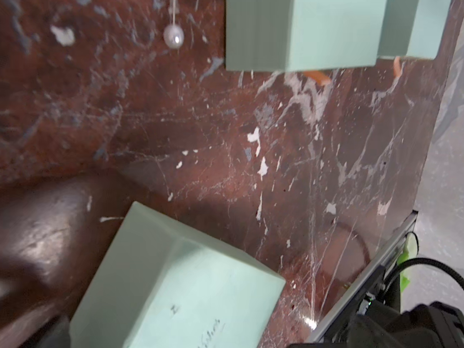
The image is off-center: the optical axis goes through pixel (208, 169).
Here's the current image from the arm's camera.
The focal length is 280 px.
The small pearl earring's position minus the fingertip position, in camera axes x right, y down, z forward, units of mm: what is it?
=> (-14, -99, 11)
